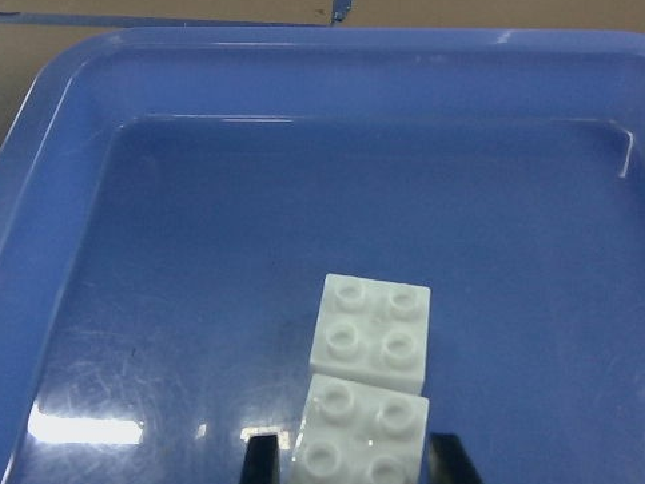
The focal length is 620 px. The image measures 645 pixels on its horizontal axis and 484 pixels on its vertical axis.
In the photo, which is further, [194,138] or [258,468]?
[194,138]

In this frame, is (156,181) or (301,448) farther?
(156,181)

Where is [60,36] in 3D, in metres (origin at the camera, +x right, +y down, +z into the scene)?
(-0.133, -0.104, 0.313)

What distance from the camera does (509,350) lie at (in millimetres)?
199

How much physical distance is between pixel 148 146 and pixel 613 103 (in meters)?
0.20

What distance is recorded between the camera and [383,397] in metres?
0.17

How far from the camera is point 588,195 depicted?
0.24 metres

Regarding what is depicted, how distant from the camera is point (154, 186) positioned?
0.24 metres

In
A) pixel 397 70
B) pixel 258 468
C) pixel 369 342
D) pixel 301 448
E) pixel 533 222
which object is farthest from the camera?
pixel 397 70

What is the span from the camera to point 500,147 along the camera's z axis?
26.0 centimetres

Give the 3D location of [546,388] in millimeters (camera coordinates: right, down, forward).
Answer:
(68, 45, 191)

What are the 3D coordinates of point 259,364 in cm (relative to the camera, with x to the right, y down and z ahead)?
(-2.0, 3.9, 19.5)

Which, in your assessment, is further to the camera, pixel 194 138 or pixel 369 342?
pixel 194 138

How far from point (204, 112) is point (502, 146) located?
127 millimetres

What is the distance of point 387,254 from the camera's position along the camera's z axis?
0.22 metres

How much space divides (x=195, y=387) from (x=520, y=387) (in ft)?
0.33

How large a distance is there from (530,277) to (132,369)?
13.7 cm

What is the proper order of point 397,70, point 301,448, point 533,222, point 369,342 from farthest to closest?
point 397,70
point 533,222
point 369,342
point 301,448

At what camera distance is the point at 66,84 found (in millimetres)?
240

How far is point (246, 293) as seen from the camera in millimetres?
212

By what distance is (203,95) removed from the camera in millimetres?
266
